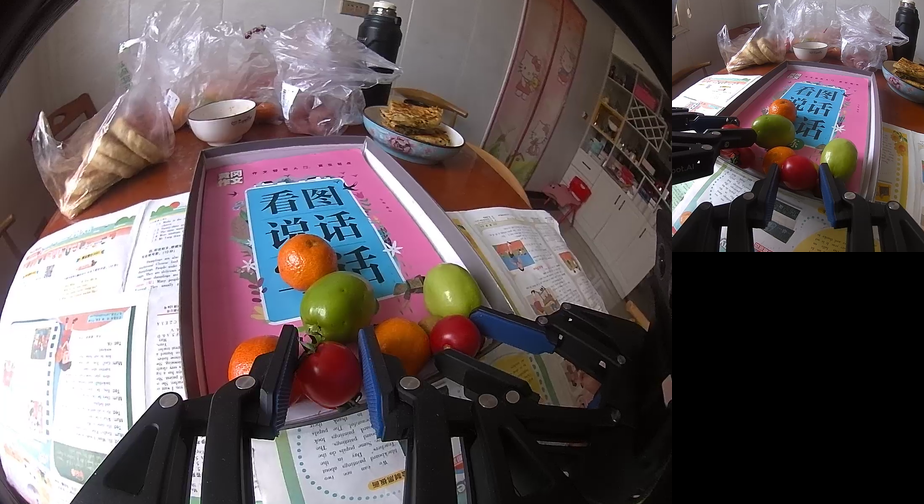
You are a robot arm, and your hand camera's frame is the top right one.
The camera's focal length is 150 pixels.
In this image, is point (691, 120) over 300 millimetres away from the camera?
=> no
In this picture, how far from the camera is the black flask near (906, 30), in millimeters?
=> 344 millimetres
depth of point (776, 153)
In millimeters, please.
=> 148 millimetres
